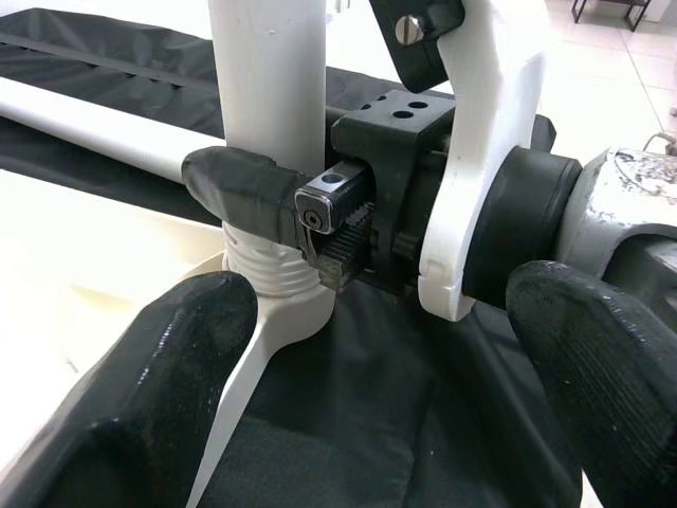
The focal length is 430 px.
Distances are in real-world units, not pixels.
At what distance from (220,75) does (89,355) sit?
0.14m

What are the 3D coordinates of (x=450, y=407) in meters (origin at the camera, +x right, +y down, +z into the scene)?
(0.050, 0.072, 0.201)

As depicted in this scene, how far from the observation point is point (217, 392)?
83mm

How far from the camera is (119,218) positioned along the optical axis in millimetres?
230

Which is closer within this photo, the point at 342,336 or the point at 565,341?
the point at 565,341

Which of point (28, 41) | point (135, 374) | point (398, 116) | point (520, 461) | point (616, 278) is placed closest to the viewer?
point (135, 374)

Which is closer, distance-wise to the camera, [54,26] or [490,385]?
[490,385]

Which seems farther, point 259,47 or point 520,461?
point 520,461

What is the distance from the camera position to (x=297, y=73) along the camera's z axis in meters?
0.13

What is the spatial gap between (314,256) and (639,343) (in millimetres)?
85

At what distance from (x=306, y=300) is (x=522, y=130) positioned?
0.380 feet

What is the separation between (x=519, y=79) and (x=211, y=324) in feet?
0.28

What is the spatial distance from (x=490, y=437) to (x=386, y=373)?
2.15 inches

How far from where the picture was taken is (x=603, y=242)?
0.306 ft

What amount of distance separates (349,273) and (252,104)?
6.2 cm

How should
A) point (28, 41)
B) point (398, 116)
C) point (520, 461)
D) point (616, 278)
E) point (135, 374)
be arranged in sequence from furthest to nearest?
point (28, 41) → point (520, 461) → point (398, 116) → point (616, 278) → point (135, 374)

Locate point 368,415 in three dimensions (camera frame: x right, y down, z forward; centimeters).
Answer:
(1.2, 7.5, 20.1)

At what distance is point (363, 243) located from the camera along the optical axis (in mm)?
126

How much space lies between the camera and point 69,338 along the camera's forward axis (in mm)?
200

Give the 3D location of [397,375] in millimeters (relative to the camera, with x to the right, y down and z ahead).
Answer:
(27, 60, 214)

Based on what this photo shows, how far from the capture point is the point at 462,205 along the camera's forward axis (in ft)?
0.34

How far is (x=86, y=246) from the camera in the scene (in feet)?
0.73

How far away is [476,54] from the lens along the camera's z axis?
91 millimetres
